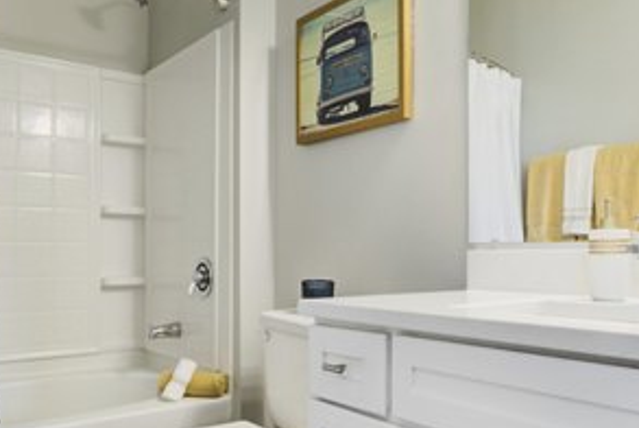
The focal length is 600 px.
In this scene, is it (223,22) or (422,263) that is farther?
(223,22)

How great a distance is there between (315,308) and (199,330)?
1298 mm

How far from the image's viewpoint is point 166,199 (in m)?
2.63

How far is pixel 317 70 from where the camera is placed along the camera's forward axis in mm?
2042

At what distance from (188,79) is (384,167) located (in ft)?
3.54

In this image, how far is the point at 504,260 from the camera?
1.44m

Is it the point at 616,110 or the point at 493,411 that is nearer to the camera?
the point at 493,411

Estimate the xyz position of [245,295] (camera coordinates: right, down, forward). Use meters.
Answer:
(-0.27, 0.30, 2.18)

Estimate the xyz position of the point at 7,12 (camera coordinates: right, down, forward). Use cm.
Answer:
(-131, -84, 261)

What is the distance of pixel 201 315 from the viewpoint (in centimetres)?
233

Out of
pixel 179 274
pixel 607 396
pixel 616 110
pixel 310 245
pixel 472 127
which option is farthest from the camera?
pixel 179 274

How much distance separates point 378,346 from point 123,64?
2306mm

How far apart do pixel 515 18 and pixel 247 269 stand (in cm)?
122

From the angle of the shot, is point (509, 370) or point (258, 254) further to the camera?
point (258, 254)

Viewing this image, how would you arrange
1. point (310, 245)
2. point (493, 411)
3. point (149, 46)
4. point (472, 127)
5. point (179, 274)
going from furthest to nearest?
point (149, 46) → point (179, 274) → point (310, 245) → point (472, 127) → point (493, 411)

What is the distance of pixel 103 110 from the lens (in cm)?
281

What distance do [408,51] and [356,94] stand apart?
23 cm

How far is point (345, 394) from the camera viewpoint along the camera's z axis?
1118 millimetres

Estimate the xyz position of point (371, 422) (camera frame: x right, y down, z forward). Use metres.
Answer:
(0.09, 0.37, 1.05)

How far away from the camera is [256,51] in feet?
7.44

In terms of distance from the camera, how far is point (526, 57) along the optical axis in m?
1.45

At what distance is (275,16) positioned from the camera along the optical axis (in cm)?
231

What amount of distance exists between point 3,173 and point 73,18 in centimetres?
77
